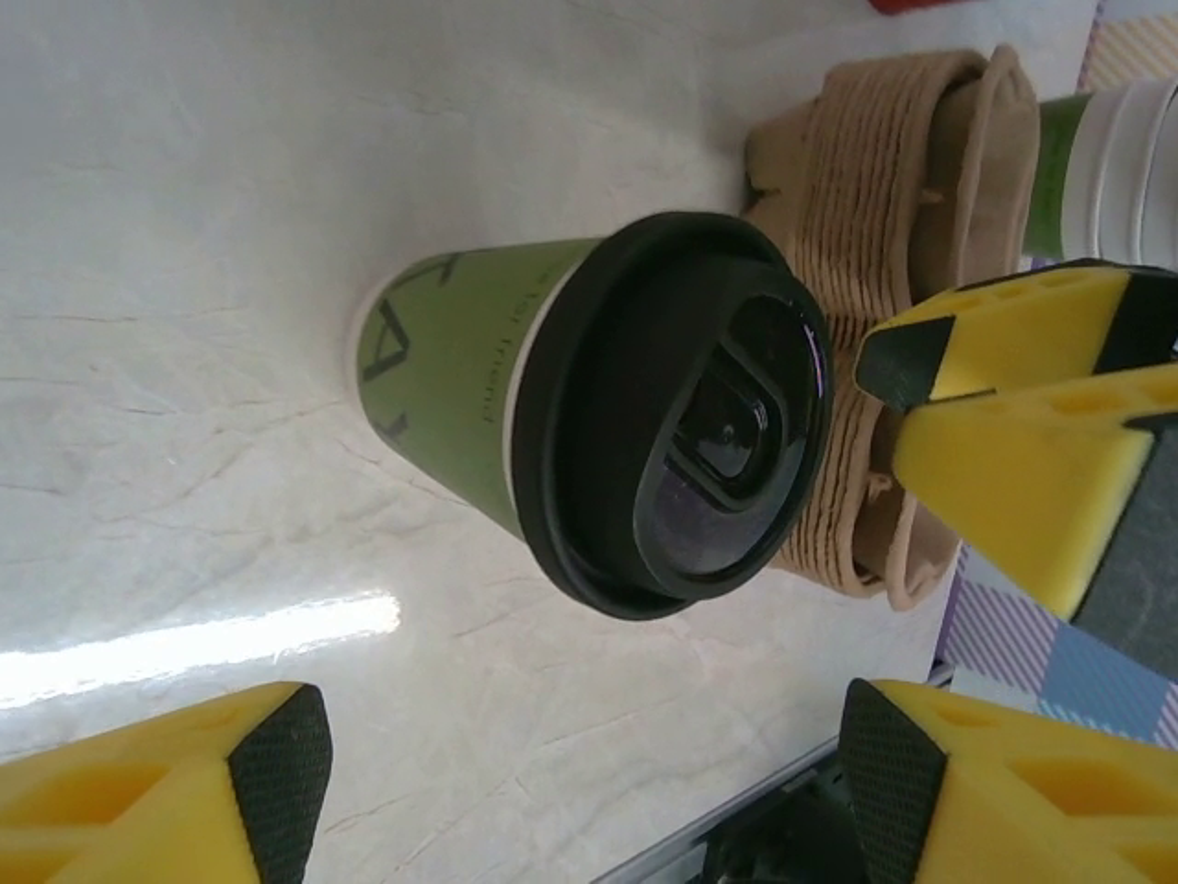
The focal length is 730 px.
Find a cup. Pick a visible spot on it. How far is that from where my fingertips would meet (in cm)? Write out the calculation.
Where the fingertips would meet: pixel (584, 718), depth ~ 9.3 cm
Cup: pixel (619, 391), depth ~ 12.9 cm
Ahead = object depth - fingertip depth = 12.9 - 9.3 = 3.6 cm
Right of the fingertips ~ 0.6 cm
Down from the fingertips ~ -4.5 cm
Total distance = sqrt(ahead**2 + right**2 + down**2) = sqrt(3.6**2 + 0.6**2 + (-4.5)**2) = 5.8 cm
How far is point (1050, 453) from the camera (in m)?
0.12
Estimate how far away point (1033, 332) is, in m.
0.17
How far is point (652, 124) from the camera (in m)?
0.28
